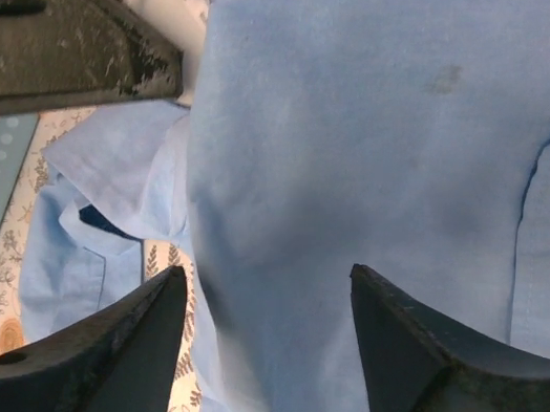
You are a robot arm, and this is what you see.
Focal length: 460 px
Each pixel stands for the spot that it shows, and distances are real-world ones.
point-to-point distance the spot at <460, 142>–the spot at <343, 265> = 7 centimeters.
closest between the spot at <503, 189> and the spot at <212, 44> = The spot at <212, 44>.
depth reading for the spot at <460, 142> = 19 centimeters.
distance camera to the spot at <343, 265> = 20 centimeters.
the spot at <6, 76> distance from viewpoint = 11 centimeters.
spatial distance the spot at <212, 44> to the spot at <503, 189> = 14 centimeters.
